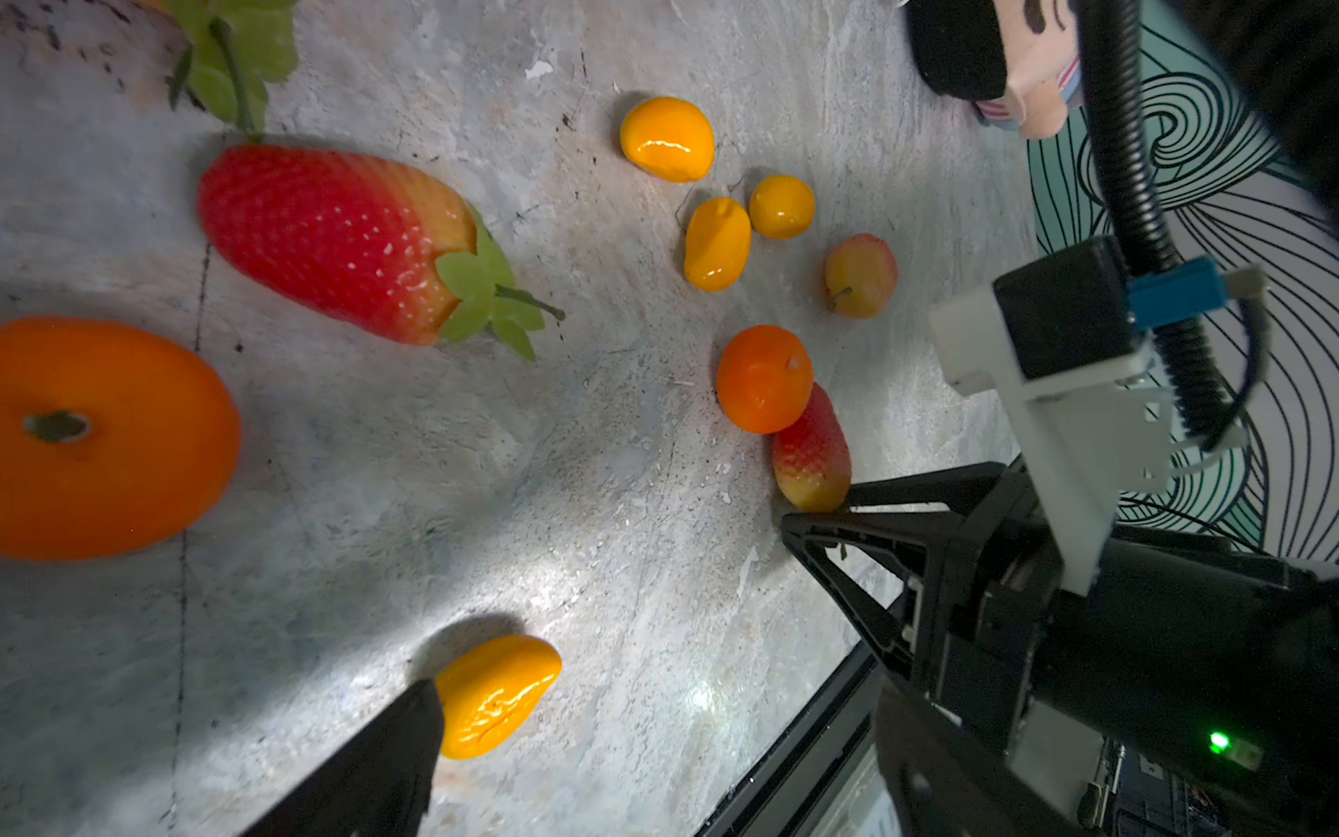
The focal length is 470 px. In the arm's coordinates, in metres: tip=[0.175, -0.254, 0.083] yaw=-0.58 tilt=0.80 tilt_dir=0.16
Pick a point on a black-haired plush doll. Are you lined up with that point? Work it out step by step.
Black-haired plush doll: at (997, 50)
Where the gripper would land if lowered straight down: (521, 598)
Offset right in the picture ≈ 0.269 m
Offset up in the picture ≈ 0.268 m
Picture right, in the arm's axes = (cos(yaw), sin(yaw)) = (cos(-0.58), sin(-0.58)) = (0.836, -0.548)
Picture up, in the arm's axes = (-sin(yaw), cos(yaw)) = (0.548, 0.836)
Move = offset right × picture right + offset up × picture up = 0.269 × (0.836, -0.548) + 0.268 × (0.548, 0.836) = (0.372, 0.077) m
New position = tip + move = (0.175, -0.254) + (0.372, 0.077) = (0.547, -0.177) m
Distance to move = √(0.372² + 0.077²) = 0.380 m
Lined up (within 0.02 m)? 0.380 ≥ 0.02, so no
